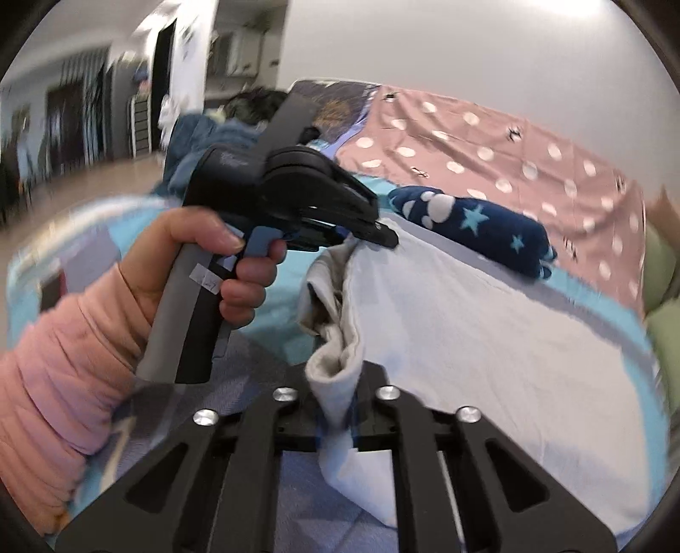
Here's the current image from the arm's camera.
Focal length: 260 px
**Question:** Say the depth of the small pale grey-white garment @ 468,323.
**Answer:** around 0.238 meters

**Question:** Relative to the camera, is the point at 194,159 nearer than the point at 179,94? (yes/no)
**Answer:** yes

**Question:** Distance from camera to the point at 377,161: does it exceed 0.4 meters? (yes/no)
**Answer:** yes

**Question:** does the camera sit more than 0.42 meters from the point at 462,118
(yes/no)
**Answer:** yes

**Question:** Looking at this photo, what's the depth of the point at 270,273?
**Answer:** around 0.154 meters

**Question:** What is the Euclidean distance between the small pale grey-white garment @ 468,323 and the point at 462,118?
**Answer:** around 1.056 meters

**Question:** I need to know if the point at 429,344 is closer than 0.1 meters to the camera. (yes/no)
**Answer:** no

